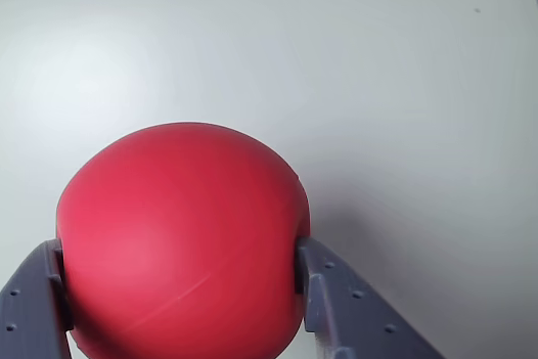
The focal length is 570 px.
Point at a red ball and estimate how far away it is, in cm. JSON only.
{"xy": [182, 220], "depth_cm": 11.1}
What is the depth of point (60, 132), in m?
0.250
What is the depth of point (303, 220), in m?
0.133
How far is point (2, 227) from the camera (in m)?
0.249
